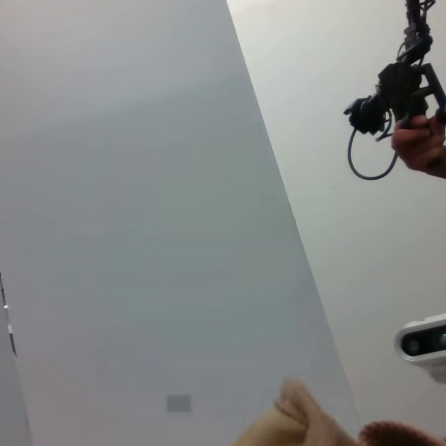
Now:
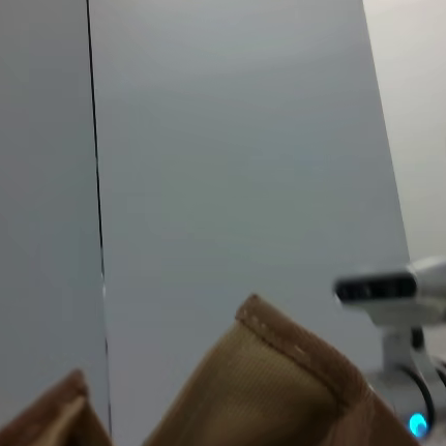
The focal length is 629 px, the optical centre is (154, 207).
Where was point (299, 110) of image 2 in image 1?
[192, 151]
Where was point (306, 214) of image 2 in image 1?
[215, 255]
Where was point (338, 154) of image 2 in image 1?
[236, 191]
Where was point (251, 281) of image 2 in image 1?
[171, 330]
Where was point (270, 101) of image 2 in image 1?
[163, 146]
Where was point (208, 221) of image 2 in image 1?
[118, 275]
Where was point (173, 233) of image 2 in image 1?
[84, 292]
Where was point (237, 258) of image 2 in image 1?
[153, 308]
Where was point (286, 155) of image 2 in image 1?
[186, 198]
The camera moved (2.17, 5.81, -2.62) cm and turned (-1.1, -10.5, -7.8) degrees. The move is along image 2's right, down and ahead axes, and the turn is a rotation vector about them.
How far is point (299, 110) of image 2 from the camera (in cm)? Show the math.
In image 1: (192, 151)
Lens distortion: small
With the camera's turn undone = (192, 151) rotated by (1.1, 10.5, 7.8) degrees = (319, 151)
Shift in y = 151 - 110 = 41 px
Pixels from centre = 151 - 207 = -56 px
Depth = (focal length · move down - pixels from centre · move ahead) / shift = (629 · 5.81 - (-56) · (-2.62)) / 41 = (3654.49 - 146.72) / 41 = 3507.77 / 41 = 85.6 cm
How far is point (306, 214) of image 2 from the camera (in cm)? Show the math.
In image 1: (215, 255)
Lens distortion: small
With the camera's turn undone = (215, 255) rotated by (1.1, 10.5, 7.8) degrees = (328, 260)
Shift in y = 260 - 214 = 46 px
Pixels from centre = 260 - 207 = 53 px
Depth = (focal length · move down - pixels from centre · move ahead) / shift = (629 · 5.81 - 53 · (-2.62)) / 46 = (3654.49 - (-138.86)) / 46 = 3793.35 / 46 = 82.5 cm
